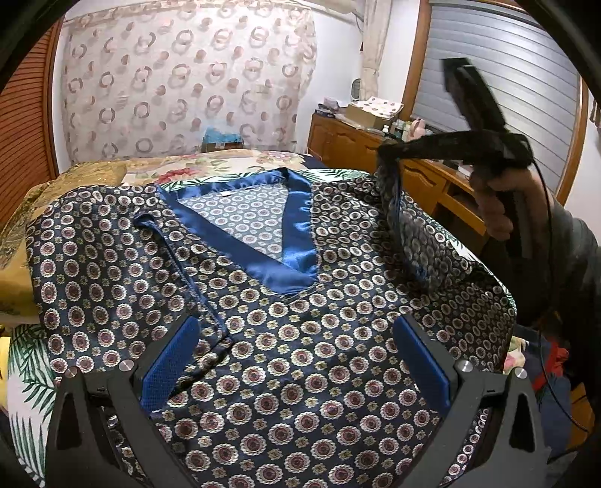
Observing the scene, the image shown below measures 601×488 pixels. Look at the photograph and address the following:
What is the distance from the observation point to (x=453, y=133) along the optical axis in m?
0.150

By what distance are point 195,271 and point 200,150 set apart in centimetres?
193.6

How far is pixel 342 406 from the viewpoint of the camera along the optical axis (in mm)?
141

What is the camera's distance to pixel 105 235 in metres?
0.181

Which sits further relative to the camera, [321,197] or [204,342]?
[321,197]

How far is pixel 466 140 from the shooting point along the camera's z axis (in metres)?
0.145

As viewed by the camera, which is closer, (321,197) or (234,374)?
(234,374)

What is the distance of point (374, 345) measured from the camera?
0.605 feet

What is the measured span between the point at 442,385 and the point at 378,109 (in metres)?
2.085

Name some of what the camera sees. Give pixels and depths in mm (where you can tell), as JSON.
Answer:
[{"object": "bed", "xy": [93, 176]}, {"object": "patterned shirt", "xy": [263, 307], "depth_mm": 200}]

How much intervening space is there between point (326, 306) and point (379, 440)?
13.0cm

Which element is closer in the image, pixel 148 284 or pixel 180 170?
pixel 148 284

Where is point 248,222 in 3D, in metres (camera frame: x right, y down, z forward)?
(-0.060, -0.040, 0.295)

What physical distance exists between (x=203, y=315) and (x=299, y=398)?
10.2 cm

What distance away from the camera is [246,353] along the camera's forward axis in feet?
0.540

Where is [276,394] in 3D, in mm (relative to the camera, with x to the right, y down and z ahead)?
(-13, 99, 143)

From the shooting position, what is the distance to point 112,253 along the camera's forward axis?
180 mm

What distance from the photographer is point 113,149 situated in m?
1.359
